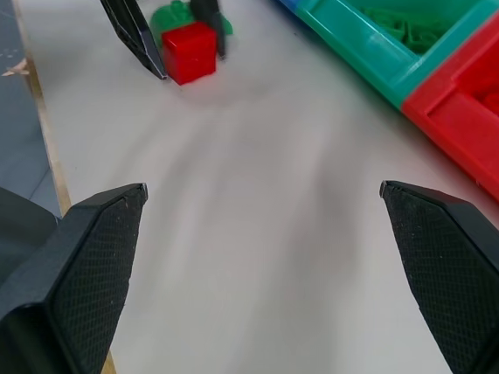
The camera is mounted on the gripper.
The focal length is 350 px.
### To grasp the red block near (189, 45), what opening width is needed? Measure in cm.
3.7 cm

